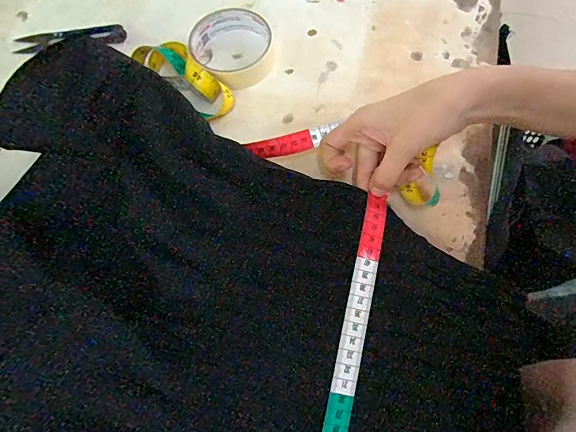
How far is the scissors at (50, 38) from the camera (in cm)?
41.1
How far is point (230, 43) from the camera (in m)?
0.378
